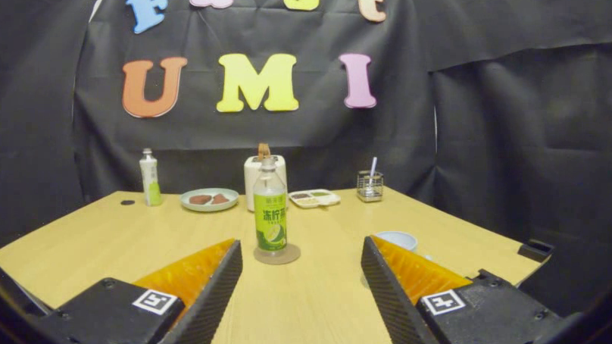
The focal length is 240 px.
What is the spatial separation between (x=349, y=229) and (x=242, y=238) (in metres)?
0.252

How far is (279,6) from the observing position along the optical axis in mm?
901

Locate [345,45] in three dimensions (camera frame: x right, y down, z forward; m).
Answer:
(0.192, -0.672, 0.984)

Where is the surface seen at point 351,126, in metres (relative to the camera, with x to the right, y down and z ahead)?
(0.197, -0.222, 1.034)

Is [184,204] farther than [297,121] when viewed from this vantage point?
No

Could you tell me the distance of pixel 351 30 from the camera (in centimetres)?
97.5

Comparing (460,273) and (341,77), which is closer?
(460,273)

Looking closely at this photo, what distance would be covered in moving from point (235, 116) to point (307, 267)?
744mm

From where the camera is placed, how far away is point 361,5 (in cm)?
95.7

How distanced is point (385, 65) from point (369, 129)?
37.7cm

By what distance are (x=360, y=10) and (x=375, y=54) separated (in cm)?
30.6

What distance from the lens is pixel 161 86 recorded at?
84.0 cm

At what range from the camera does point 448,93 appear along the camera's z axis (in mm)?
977

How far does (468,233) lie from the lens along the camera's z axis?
1.560 feet

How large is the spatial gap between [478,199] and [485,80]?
602mm

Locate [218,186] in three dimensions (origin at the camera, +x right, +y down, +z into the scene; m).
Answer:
(-0.348, 0.070, 0.934)

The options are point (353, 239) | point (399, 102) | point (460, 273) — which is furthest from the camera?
point (399, 102)

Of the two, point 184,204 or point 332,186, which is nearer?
point 184,204

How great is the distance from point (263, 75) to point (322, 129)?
0.363 metres

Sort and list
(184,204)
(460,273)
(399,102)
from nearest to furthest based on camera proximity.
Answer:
(460,273) → (184,204) → (399,102)

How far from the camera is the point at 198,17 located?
82.8 centimetres

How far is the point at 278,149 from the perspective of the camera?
974 mm

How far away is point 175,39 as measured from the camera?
0.825 meters
